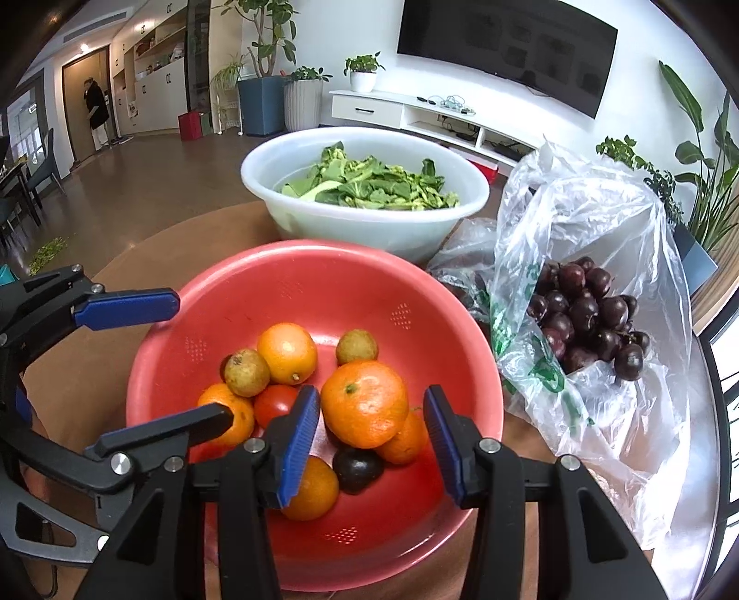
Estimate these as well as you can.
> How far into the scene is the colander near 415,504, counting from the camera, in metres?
0.11
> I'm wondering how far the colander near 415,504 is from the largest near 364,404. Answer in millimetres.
58
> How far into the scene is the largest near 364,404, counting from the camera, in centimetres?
10
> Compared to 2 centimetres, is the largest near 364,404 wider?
Yes
